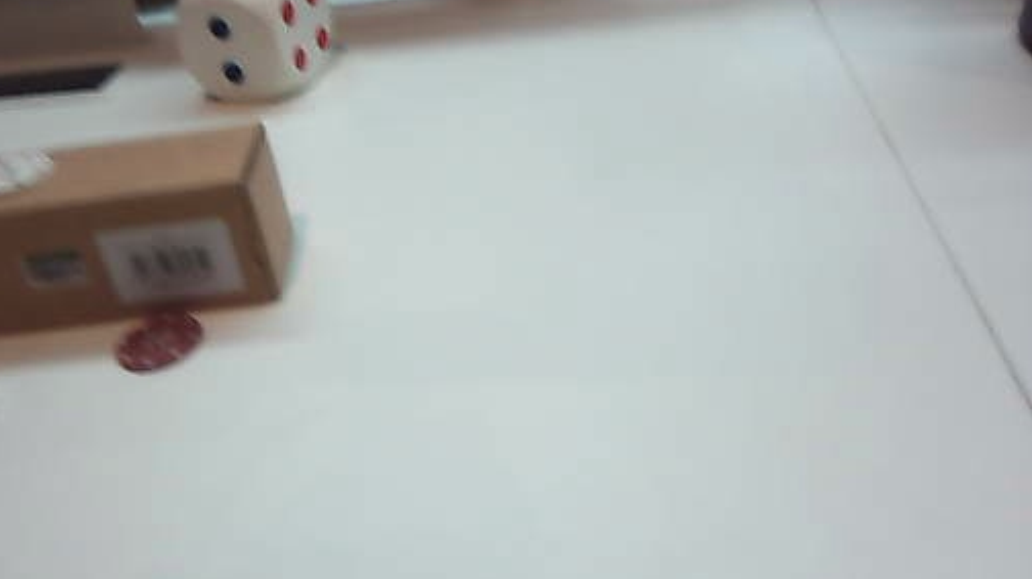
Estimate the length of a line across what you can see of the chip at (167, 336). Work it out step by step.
True size ≈ 4.0 cm
Opposite edges: (117, 362), (199, 321)
Apparent size = √((199 - 117)² + (362 - 321)²) = 92 px
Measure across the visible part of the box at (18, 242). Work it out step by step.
True size ≈ 8.2 cm
Opposite edges: (8, 161), (30, 332)
Apparent size = √((30 - 8)² + (332 - 161)²) = 172 px
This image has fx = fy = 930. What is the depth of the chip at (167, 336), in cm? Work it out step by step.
Distance = focal length × true size / apparent size = 930 × 4.0 / 92 = 40.4 cm
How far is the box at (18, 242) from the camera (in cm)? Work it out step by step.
Distance = focal length × true size / apparent size = 930 × 8.2 / 172 = 44.3 cm
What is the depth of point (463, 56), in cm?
65.7
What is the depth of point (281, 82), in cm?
63.3
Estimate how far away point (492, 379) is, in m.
0.372
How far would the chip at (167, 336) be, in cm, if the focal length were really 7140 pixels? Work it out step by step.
Distance = focal length × true size / apparent size = 7140 × 4.0 / 92 = 310.4 cm
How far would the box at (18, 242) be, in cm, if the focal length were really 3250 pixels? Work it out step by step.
Distance = focal length × true size / apparent size = 3250 × 8.2 / 172 = 154.9 cm
